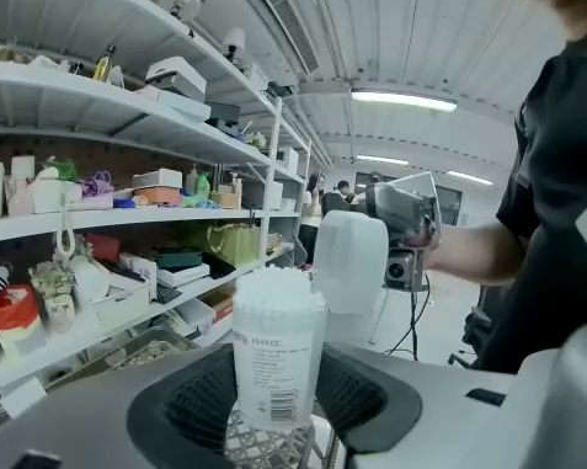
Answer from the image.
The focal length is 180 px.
Verify: the container located at 279,363 has smaller depth from the camera than the spot at pixel 160,123. True or false?
True.

Find out if the spot at pixel 419,116 is farther than 470 cm from the camera
True or false?
False.

The spot at pixel 407,110 vs the spot at pixel 169,350, which is nearer the lens?
The spot at pixel 169,350.

Say which is nearer to the lens: the spot at pixel 346,332 or the spot at pixel 319,164.
The spot at pixel 346,332.

How far is the spot at pixel 420,139 from me, looking through this camera?
329 cm.

The spot at pixel 169,350 and the container located at 279,363: distance?
57 cm.

The spot at pixel 420,139 and the spot at pixel 419,116: distance?
98 cm.

